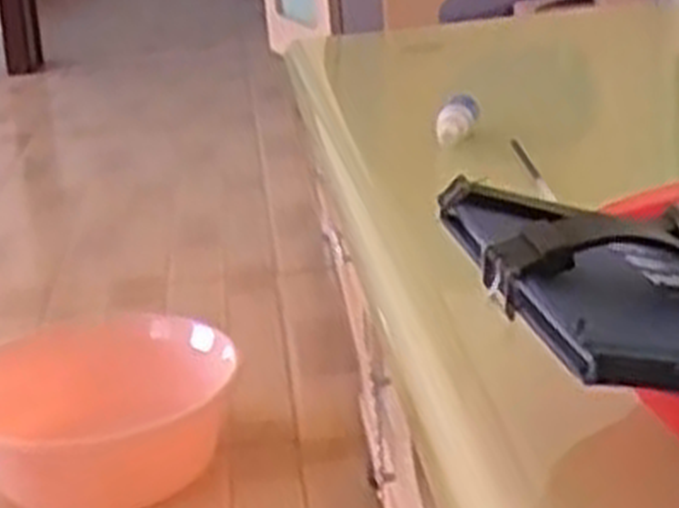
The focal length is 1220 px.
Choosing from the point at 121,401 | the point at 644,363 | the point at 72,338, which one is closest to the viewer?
the point at 644,363

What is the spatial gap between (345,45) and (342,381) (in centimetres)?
69.7

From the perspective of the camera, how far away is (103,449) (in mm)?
1415

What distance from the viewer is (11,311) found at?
85.17 inches

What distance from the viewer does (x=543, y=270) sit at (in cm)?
32.9

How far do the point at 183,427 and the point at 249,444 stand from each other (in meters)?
0.130

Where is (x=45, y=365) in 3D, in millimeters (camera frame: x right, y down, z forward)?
(-377, 143, 1555)

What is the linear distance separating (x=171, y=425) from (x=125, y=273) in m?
0.766

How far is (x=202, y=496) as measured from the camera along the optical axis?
4.695 ft

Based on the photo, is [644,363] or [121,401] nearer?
[644,363]

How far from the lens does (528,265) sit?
32.9cm

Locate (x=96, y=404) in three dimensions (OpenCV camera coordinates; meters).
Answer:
(-0.291, 0.180, 1.457)

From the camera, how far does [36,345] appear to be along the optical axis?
1623mm

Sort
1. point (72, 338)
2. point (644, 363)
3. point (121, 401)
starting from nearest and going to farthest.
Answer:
point (644, 363)
point (121, 401)
point (72, 338)

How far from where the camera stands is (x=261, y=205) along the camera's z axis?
7.720 ft

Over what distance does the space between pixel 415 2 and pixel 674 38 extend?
27.3 centimetres

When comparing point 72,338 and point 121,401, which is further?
point 72,338

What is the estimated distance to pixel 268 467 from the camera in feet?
4.966

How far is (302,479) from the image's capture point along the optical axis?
1.508 meters

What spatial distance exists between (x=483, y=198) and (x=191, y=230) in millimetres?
1890

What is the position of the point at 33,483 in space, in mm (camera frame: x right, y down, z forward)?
(-362, 270, 1442)

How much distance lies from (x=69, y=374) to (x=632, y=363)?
4.259 ft
